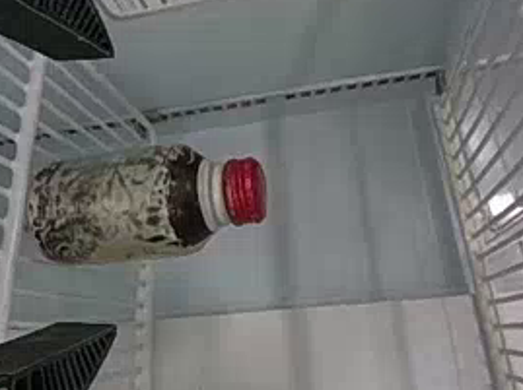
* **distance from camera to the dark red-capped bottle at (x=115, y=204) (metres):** 0.22
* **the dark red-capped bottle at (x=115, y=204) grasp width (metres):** 0.06
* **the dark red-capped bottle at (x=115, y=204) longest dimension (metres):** 0.13
